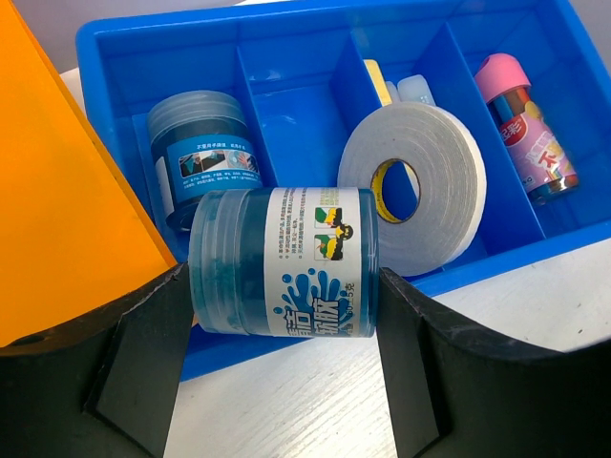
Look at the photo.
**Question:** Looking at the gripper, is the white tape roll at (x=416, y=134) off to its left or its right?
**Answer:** Right, that's it.

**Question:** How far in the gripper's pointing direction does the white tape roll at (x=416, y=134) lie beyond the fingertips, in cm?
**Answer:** 10.3 cm in the pointing direction.

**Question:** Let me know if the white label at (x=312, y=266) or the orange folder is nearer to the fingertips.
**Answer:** I'd say the white label.

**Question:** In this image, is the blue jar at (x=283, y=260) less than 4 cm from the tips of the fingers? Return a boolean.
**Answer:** true

